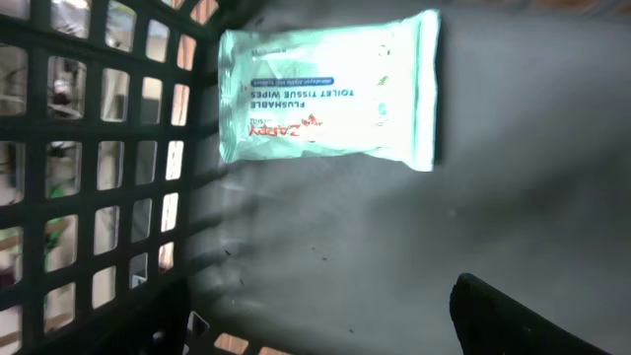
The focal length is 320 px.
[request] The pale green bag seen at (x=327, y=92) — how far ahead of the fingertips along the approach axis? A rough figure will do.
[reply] Roughly 4 inches
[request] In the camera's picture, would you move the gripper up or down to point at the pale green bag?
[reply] Up
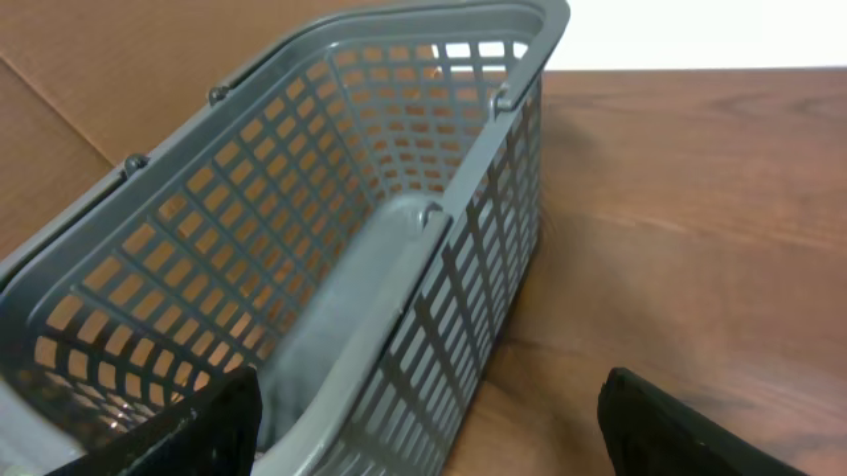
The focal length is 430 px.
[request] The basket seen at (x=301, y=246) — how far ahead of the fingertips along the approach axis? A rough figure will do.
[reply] Roughly 15 inches
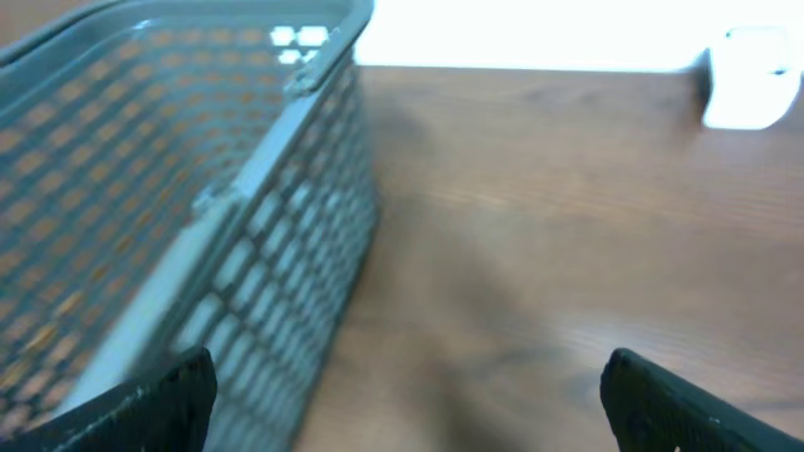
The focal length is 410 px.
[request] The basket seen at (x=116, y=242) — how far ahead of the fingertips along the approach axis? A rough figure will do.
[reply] Roughly 12 inches
